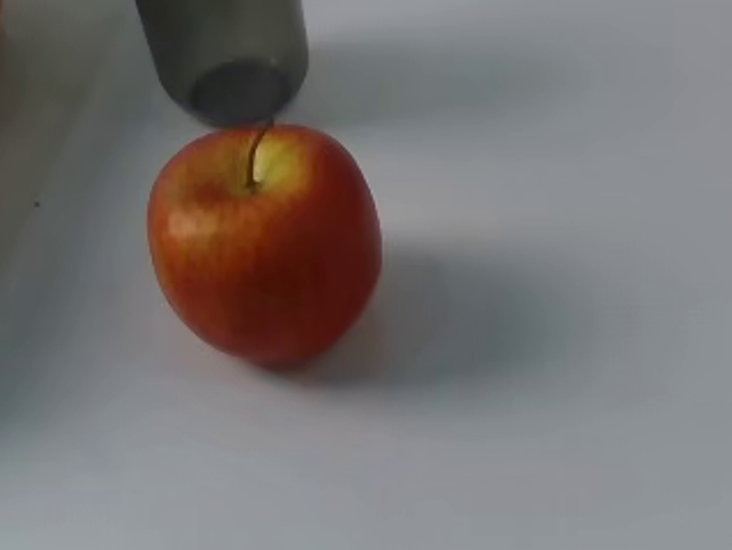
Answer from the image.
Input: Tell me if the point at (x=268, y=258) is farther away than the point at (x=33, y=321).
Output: nope
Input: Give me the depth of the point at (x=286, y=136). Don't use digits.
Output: forty-seven centimetres
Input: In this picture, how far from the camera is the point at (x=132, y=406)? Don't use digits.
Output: forty-eight centimetres
